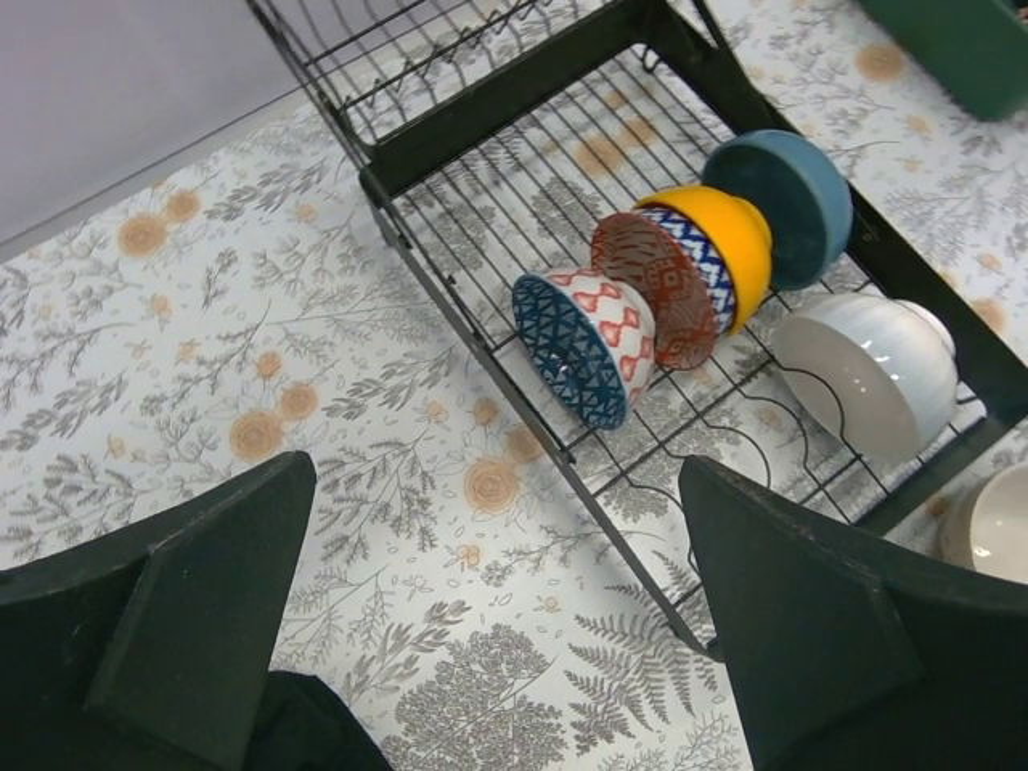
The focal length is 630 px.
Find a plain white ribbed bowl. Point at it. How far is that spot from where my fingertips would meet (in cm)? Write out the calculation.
Where the fingertips would meet: at (495, 467), depth ~ 14.9 cm
Plain white ribbed bowl: at (861, 378), depth ~ 37.5 cm
Forward = object depth - fingertip depth = 37.5 - 14.9 = 22.6 cm
Right of the fingertips ~ 21.7 cm
Down from the fingertips ~ -2.6 cm
Distance = sqrt(forward**2 + right**2 + down**2) = sqrt(22.6**2 + 21.7**2 + (-2.6)**2) = 31.4 cm
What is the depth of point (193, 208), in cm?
52.2
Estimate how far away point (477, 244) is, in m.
0.487
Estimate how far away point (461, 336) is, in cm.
46.1
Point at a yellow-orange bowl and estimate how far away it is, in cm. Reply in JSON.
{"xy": [731, 240], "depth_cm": 38.2}
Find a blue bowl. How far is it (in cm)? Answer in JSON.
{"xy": [789, 187], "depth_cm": 39.5}
